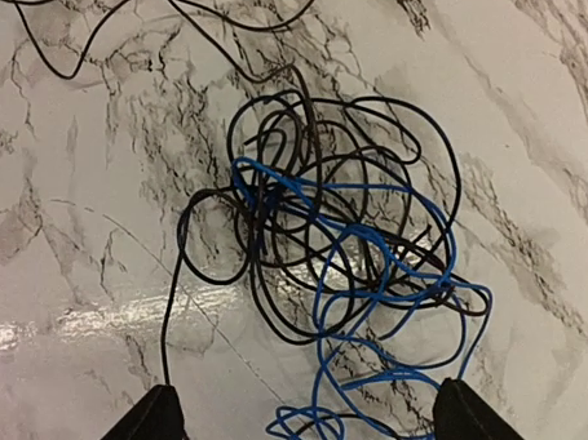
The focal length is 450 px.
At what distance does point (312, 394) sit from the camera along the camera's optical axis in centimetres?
19.3

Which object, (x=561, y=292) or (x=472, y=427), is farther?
(x=561, y=292)

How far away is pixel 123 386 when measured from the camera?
18.6 centimetres

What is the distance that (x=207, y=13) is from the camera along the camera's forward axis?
220 mm

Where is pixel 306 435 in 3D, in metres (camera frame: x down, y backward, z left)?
(0.099, -0.190, -0.005)

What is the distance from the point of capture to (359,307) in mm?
200

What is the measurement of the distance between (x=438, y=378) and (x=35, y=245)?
0.205m

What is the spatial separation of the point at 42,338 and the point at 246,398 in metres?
0.101

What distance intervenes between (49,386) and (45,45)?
0.590ft

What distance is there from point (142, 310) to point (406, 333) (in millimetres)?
122

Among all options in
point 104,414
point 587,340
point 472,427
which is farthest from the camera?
point 587,340

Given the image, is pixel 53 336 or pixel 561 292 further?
pixel 561 292

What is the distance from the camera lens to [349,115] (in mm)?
217

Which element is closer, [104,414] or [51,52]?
[104,414]

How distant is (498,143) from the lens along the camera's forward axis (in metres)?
0.222

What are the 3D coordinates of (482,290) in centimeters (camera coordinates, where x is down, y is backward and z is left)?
(3.7, -20.7, -9.3)

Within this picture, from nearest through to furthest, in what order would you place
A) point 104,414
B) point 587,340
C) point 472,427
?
point 472,427, point 104,414, point 587,340

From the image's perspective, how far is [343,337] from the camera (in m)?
0.198

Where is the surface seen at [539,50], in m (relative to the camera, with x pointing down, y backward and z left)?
(-0.104, -0.236, -0.154)

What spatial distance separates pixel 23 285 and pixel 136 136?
93 millimetres

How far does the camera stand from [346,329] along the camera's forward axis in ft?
0.655

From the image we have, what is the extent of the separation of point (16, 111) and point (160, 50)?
0.284 ft

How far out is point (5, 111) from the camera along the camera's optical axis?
0.202 metres
